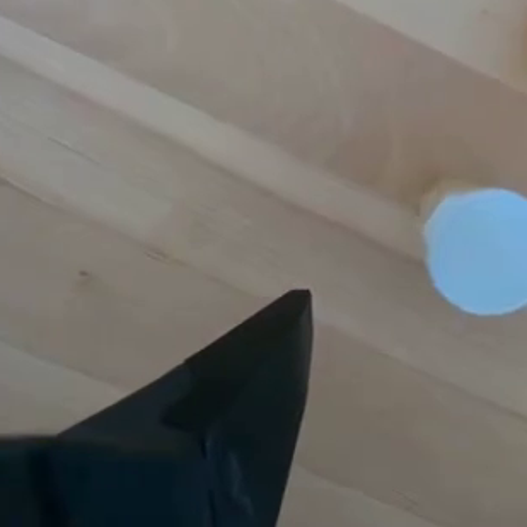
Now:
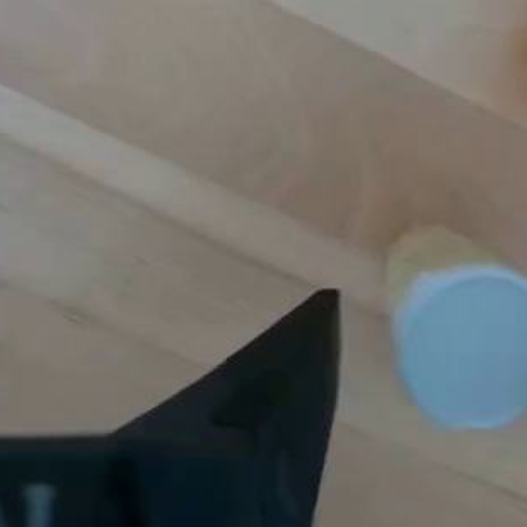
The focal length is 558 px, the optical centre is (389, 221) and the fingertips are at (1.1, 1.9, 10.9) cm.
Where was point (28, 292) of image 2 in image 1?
[118, 234]
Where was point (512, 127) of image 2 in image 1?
[520, 96]
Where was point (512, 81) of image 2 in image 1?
[519, 56]
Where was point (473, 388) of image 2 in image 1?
[487, 283]
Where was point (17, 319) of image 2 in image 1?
[109, 257]
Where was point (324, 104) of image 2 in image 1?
[362, 79]
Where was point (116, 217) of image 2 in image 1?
[190, 171]
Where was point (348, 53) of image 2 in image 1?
[382, 36]
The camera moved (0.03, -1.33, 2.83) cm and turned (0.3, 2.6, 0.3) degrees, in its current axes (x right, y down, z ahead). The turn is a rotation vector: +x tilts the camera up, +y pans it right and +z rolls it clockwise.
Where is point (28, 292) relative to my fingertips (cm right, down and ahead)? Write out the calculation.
In image 1: (118, 234)
Lens distortion: small
Corrected for the turn = (118, 234) rotated by (-0.3, -2.6, -0.3) degrees = (86, 239)
Parallax in x = 86 - 28 = 58 px
Pixels from centre = 86 - 389 = -303 px
Depth = (focal length * move right - pixels from centre * move ahead) / parallax = (558 * 0.03 - (-303) * 2.83) / 58 = (16.74 - (-857.49)) / 58 = 874.23 / 58 = 15.1 cm
Right of the camera = (x - centre x) * depth / focal length = (28 - 389) * 15.1 / 558 = -9.8 cm
Down from the camera = (y - centre y) * depth / focal length = (292 - 221) * 15.1 / 558 = 1.9 cm
From the fingertips = (right, down, depth) - fingertips = (-9.8, 1.9, 15.1) - (1.1, 1.9, 10.9) = (-10.9, 0.0, 4.2) cm
Is that point where the fingertips would close? no
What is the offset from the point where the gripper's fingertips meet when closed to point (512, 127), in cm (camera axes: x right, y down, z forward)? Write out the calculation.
In image 1: (520, 96)
Lens distortion: small
Corrected for the turn = (520, 96) rotated by (-0.3, -2.6, -0.3) degrees = (493, 100)
Parallax in y = 100 - 127 = -27 px
Pixels from centre = 100 - 221 = -121 px
Depth = (focal length * move down - pixels from centre * move ahead) / parallax = (558 * (-1.33) - (-121) * 2.83) / (-27) = (-742.14 - (-342.43)) / (-27) = -399.71 / (-27) = 14.8 cm
Right of the camera = (x - centre x) * depth / focal length = (512 - 389) * 14.8 / 558 = 3.3 cm
Down from the camera = (y - centre y) * depth / focal length = (127 - 221) * 14.8 / 558 = -2.5 cm
From the fingertips = (right, down, depth) - fingertips = (3.3, -2.5, 14.8) - (1.1, 1.9, 10.9) = (2.2, -4.4, 3.9) cm
Is that point where the fingertips would close? no
